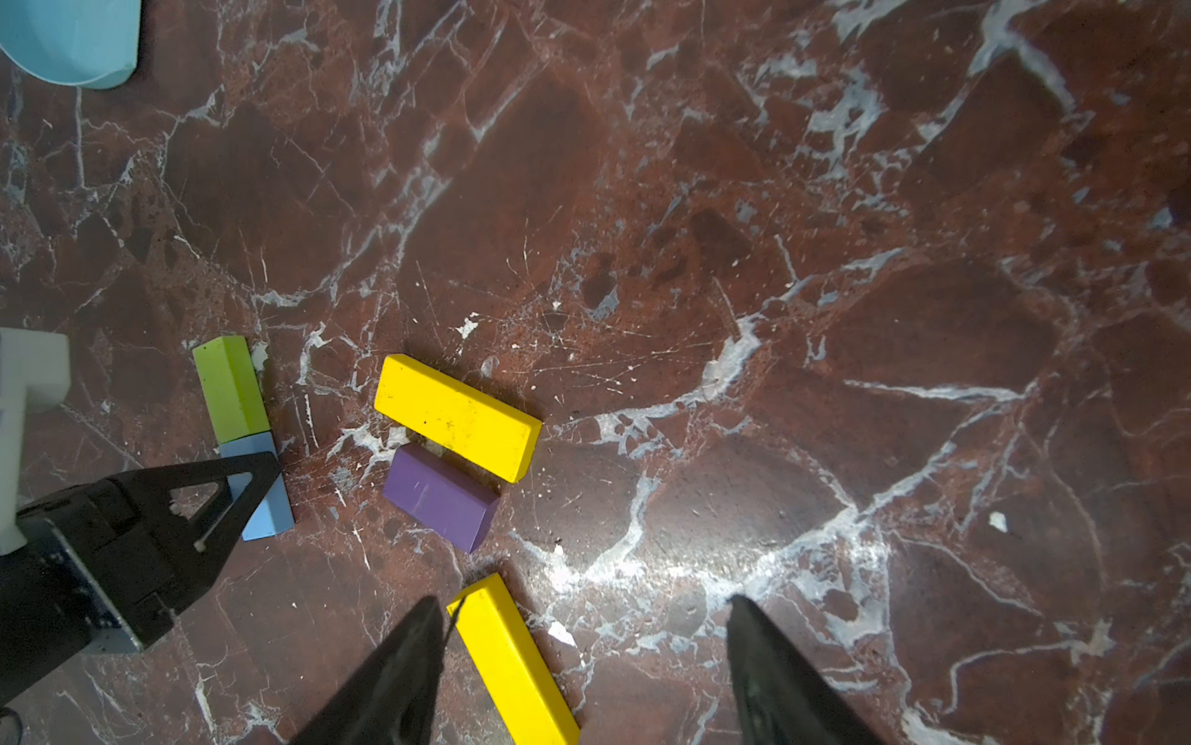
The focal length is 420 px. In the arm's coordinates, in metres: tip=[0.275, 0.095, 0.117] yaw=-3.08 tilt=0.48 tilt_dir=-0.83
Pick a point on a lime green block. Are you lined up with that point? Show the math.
Lime green block: pixel (221, 358)
Going straight down, the gripper lands at: (659, 464)
Gap right in the picture ≈ -0.271 m
Gap up in the picture ≈ 0.043 m
Picture right, in the arm's axes = (cos(yaw), sin(yaw)) = (cos(-3.08), sin(-3.08)) = (-0.998, -0.062)
Picture up, in the arm's axes = (-sin(yaw), cos(yaw)) = (0.062, -0.998)
Move = gap right * picture right + gap up * picture up = -0.271 * (-0.998, -0.062) + 0.043 * (0.062, -0.998) = (0.273, -0.026) m
New position = tip + move = (0.275, 0.095) + (0.273, -0.026) = (0.548, 0.069) m
Distance to move = sqrt(0.273^2 + (-0.026)^2) = 0.274 m
Lined up (within 0.02 m)? 0.274 >= 0.02, so no
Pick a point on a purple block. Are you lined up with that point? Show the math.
Purple block: pixel (448, 503)
Going straight down, the gripper lands at: (659, 464)
Gap right in the picture ≈ -0.108 m
Gap up in the picture ≈ -0.025 m
Picture right, in the arm's axes = (cos(yaw), sin(yaw)) = (cos(-3.08), sin(-3.08)) = (-0.998, -0.062)
Picture up, in the arm's axes = (-sin(yaw), cos(yaw)) = (0.062, -0.998)
Move = gap right * picture right + gap up * picture up = -0.108 * (-0.998, -0.062) + (-0.025) * (0.062, -0.998) = (0.106, 0.032) m
New position = tip + move = (0.275, 0.095) + (0.106, 0.032) = (0.381, 0.127) m
Distance to move = sqrt(0.106^2 + 0.032^2) = 0.111 m
Lined up (within 0.02 m)? 0.111 >= 0.02, so no
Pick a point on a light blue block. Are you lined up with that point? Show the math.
Light blue block: pixel (270, 521)
Going straight down, the gripper lands at: (659, 464)
Gap right in the picture ≈ -0.239 m
Gap up in the picture ≈ -0.051 m
Picture right, in the arm's axes = (cos(yaw), sin(yaw)) = (cos(-3.08), sin(-3.08)) = (-0.998, -0.062)
Picture up, in the arm's axes = (-sin(yaw), cos(yaw)) = (0.062, -0.998)
Move = gap right * picture right + gap up * picture up = -0.239 * (-0.998, -0.062) + (-0.051) * (0.062, -0.998) = (0.235, 0.066) m
New position = tip + move = (0.275, 0.095) + (0.235, 0.066) = (0.510, 0.161) m
Distance to move = sqrt(0.235^2 + 0.066^2) = 0.244 m
Lined up (within 0.02 m)? 0.244 >= 0.02, so no
